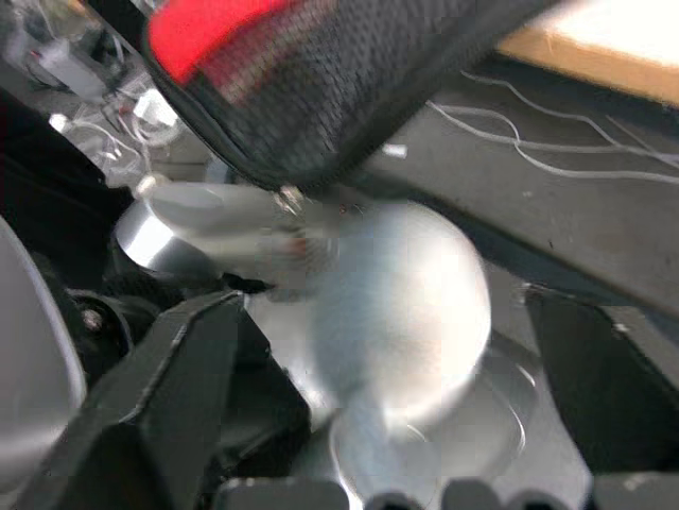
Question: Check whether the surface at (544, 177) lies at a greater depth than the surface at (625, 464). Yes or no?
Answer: Yes.

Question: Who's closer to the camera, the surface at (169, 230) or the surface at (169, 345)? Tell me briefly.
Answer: the surface at (169, 345)

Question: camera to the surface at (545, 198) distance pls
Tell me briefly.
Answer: Depth: 856 mm.

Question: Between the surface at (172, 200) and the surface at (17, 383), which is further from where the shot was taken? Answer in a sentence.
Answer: That's the surface at (172, 200).

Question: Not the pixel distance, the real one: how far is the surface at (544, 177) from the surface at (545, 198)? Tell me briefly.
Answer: 45 mm

